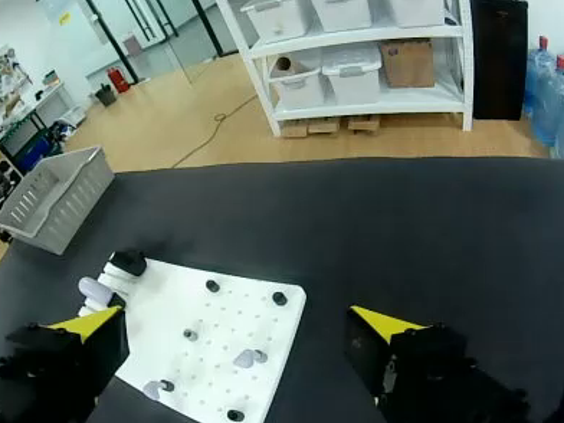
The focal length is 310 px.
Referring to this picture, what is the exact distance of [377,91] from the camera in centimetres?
145.0

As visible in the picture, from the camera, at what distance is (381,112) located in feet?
4.950

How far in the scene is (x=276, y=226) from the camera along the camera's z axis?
0.364 m

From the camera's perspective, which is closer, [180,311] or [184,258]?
[180,311]

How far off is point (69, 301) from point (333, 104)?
1.555 meters

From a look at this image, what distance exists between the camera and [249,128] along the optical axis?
6.627 ft

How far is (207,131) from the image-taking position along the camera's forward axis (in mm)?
2170

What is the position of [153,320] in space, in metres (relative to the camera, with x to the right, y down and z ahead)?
(-0.146, 0.127, 0.314)

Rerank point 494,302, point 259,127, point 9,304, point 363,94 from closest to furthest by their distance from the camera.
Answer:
point 494,302, point 9,304, point 363,94, point 259,127

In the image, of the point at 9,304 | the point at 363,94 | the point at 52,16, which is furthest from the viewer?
the point at 52,16

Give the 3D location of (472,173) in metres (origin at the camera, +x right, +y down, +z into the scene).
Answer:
(0.238, -0.045, 0.323)

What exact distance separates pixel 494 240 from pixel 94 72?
17.124 feet

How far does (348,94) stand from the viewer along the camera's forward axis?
59.25 inches

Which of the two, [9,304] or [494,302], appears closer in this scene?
[494,302]

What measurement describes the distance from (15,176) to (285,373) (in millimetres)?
3733

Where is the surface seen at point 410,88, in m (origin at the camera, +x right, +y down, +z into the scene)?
(0.739, -0.679, 1.505)

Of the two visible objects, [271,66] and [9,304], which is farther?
[271,66]

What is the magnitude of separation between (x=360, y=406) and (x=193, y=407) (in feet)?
0.497

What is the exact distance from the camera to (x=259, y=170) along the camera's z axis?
17.48 inches

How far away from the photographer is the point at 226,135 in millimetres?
2044

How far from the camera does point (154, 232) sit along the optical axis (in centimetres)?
42.5

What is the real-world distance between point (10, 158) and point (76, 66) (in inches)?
81.90

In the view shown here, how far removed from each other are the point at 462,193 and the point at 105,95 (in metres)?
4.541
